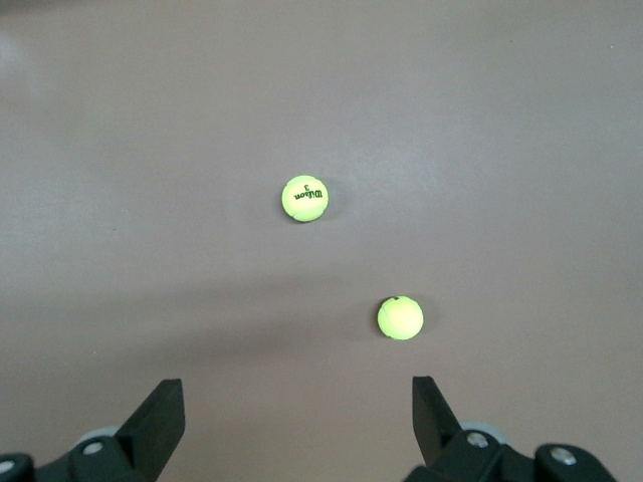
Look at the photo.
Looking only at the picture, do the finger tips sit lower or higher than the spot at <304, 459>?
higher
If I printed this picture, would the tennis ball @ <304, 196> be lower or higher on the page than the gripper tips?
higher
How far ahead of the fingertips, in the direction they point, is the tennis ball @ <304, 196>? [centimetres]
40.4 cm
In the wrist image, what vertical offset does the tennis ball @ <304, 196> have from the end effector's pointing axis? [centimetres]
8.0 cm up
